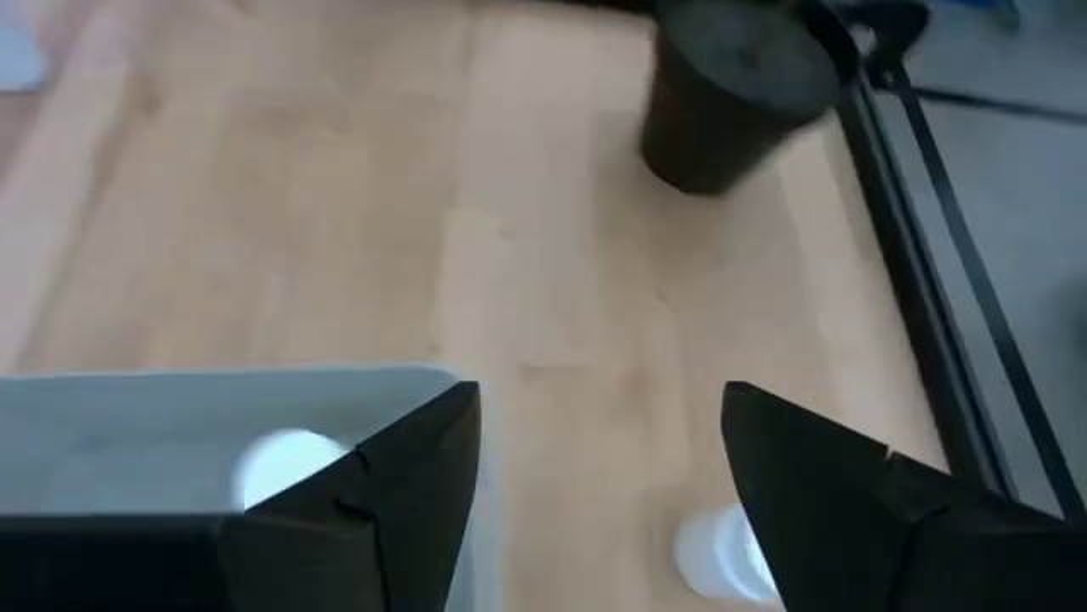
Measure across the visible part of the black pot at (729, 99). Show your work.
Actual size ~ 10.4 cm
Opposite edges: (651, 97), (838, 97)
Size in pixels = 838 - 651 = 187 px
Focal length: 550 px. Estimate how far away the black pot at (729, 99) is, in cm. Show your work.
Distance = focal length * actual size / size in pixels = 550 * 10.4 / 187 = 30.6 cm
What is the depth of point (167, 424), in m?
0.24
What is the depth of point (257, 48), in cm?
37.0
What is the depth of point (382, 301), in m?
0.31
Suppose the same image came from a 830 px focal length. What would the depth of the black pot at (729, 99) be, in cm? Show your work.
Distance = focal length * actual size / size in pixels = 830 * 10.4 / 187 = 46.2 cm
